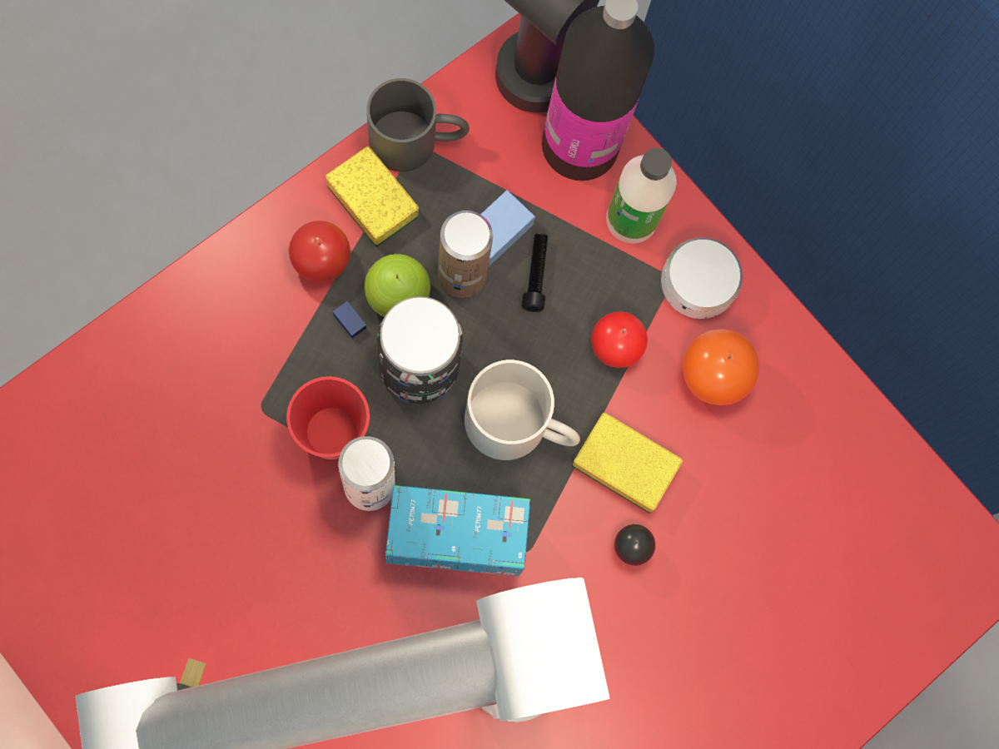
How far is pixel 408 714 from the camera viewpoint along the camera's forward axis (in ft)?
2.969

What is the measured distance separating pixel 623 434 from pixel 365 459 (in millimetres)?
292

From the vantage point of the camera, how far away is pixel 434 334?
1.374 m

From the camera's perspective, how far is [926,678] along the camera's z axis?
4.745 feet

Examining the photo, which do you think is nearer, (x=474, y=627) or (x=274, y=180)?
(x=474, y=627)

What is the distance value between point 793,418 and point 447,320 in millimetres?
405

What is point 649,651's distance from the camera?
1.435m

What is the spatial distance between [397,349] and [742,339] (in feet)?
1.201

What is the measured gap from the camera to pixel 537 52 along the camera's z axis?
1474 millimetres

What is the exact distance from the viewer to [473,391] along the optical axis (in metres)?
1.432

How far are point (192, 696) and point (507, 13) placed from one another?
65.74 inches

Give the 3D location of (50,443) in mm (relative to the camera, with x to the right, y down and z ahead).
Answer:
(-467, 72, 1448)

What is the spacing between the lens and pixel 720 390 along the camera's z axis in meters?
1.445

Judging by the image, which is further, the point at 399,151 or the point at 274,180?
the point at 274,180

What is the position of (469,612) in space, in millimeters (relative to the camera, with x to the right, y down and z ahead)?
(-31, 245, 1433)

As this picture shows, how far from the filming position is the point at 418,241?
1.528 metres

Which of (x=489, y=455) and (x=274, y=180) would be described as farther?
(x=274, y=180)
